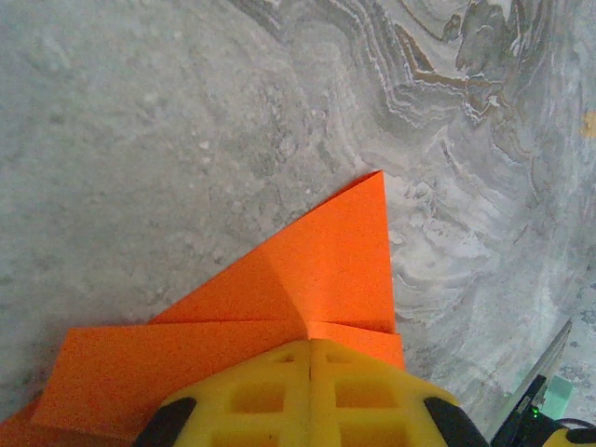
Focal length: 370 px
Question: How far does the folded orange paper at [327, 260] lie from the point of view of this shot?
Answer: 87 millimeters

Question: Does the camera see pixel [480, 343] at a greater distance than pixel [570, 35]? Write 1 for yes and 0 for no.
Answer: 1

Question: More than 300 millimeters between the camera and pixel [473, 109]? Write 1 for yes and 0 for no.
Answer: 0

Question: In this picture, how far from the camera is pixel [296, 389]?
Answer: 67 millimeters

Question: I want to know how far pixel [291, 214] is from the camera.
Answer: 77 millimeters

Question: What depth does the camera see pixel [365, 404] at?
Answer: 73 millimeters

